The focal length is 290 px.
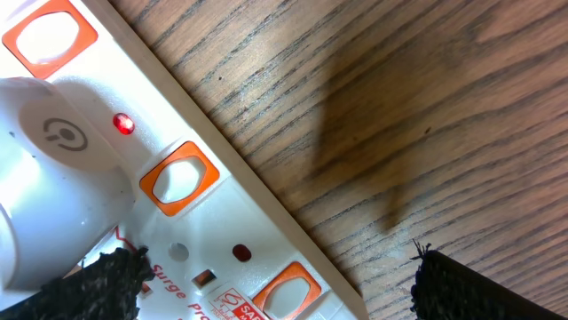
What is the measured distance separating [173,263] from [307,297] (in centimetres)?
4.8

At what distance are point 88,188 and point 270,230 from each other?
5.4 centimetres

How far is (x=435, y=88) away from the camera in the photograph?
0.098 meters

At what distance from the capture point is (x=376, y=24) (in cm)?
9.4

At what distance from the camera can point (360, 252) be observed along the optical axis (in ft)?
0.390

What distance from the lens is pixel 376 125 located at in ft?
0.339

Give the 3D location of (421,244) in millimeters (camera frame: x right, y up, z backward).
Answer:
(56, -35, -115)

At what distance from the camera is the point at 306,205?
0.377ft

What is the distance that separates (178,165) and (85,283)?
0.038 metres

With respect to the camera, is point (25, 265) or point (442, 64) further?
point (442, 64)

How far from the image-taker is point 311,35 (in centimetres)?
9.7

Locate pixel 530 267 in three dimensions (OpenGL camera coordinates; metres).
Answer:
(0.099, -0.043, -0.113)

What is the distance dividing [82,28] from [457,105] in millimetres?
122

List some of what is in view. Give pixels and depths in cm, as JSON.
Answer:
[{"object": "lit red lamp", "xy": [122, 124], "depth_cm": 8.7}, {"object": "white adapter", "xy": [44, 178], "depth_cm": 5.9}, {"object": "strip", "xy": [222, 232], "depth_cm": 9.5}]

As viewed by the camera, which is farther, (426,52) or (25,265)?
(426,52)

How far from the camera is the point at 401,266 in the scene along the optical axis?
0.390 feet

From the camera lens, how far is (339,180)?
11.1 centimetres

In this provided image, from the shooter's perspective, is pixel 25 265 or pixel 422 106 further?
pixel 422 106
